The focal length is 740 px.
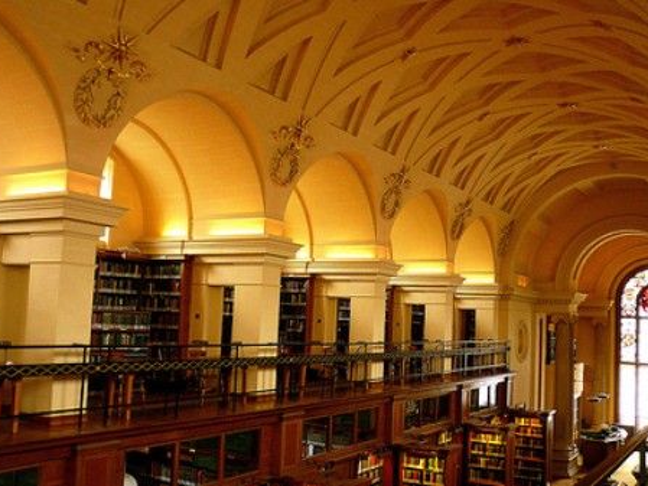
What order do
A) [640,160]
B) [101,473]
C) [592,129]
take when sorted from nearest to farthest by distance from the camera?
[101,473]
[592,129]
[640,160]

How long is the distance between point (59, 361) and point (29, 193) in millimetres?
2243

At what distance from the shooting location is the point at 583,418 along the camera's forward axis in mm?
31731

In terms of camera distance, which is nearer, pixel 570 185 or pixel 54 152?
pixel 54 152

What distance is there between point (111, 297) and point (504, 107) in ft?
33.6

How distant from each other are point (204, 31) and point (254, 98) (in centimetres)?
154

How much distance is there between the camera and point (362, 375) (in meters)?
16.1

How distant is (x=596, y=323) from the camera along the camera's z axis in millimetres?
32461

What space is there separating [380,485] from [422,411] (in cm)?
251

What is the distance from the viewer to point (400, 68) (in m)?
14.2

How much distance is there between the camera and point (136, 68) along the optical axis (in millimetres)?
10034

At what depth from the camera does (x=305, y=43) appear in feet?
41.0

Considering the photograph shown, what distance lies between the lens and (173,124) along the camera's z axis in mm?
12386

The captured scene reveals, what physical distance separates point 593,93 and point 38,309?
13.7m

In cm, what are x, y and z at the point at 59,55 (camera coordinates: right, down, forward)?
(-325, -231, 914)

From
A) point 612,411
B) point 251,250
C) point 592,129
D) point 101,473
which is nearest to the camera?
point 101,473

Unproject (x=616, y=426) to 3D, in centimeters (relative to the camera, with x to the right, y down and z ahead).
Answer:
(1145, 716, 2848)

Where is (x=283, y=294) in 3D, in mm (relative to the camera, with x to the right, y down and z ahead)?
(-963, 1242, 17607)

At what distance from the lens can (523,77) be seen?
53.1 feet

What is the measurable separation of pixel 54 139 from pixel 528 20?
884 cm

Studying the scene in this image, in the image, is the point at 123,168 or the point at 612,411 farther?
the point at 612,411

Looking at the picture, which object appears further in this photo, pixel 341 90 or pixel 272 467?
pixel 341 90

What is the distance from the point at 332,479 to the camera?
1171 centimetres
